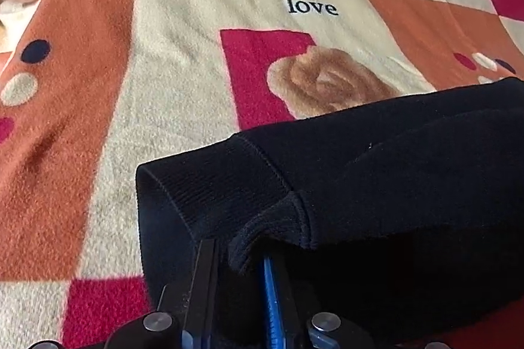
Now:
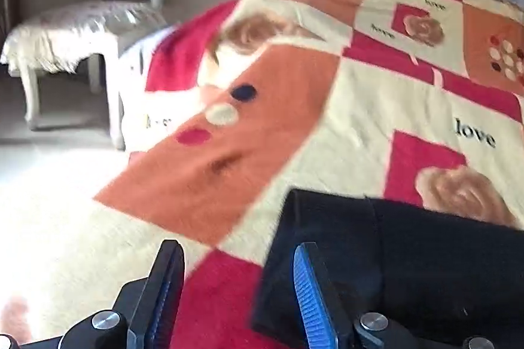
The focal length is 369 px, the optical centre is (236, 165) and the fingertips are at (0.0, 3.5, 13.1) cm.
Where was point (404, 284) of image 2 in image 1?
[335, 226]
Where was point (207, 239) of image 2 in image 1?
[60, 271]
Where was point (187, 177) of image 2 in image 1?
[5, 193]
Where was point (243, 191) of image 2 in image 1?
[74, 181]
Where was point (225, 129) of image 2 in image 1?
[28, 106]
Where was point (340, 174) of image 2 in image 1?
[177, 108]
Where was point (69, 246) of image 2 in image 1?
out of view
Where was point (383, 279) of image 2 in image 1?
[309, 232]
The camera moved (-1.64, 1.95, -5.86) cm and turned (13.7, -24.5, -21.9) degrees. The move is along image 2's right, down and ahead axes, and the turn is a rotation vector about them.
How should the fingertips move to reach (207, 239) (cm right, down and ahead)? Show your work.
Match in image 1: (60, 271)
Lens distortion: large, but it mostly cancels out here
Corrected for the turn = (60, 271) rotated by (-13.7, 24.5, 21.9) degrees = (179, 310)
Disparity in y = 310 − 239 = 71 px
Pixels from centre = 310 − 165 = 145 px
Depth = (focal length × move down − pixels from centre × move ahead) ÷ disparity = (369 × 1.95 − 145 × (-5.86)) ÷ 71 = (719.55 − (-849.7)) ÷ 71 = 1569.25 ÷ 71 = 22.1 cm
Right of the camera = (x − centre x) × depth ÷ focal length = (207 − 236) × 22.1 ÷ 369 = -1.7 cm
Down from the camera = (y − centre y) × depth ÷ focal length = (239 − 165) × 22.1 ÷ 369 = 4.4 cm
From the fingertips = (right, down, depth) − fingertips = (-1.7, 4.4, 22.1) − (0.0, 3.5, 13.1) = (-1.7, 0.9, 9.0) cm
Is that point where the fingertips would close? no
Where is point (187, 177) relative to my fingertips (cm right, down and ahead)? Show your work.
Match in image 1: (5, 193)
Lens distortion: too large to triangulate
Estimated depth ≈ 27.2 cm
Right of the camera = (x − centre x) × depth ÷ focal length = (187 − 236) × 27.2 ÷ 369 = -3.6 cm
Down from the camera = (y − centre y) × depth ÷ focal length = (177 − 165) × 27.2 ÷ 369 = 0.9 cm
From the fingertips = (right, down, depth) − fingertips = (-3.6, 0.9, 27.2) − (0.0, 3.5, 13.1) = (-3.6, -2.6, 14.1) cm
Is that point where the fingertips would close? no
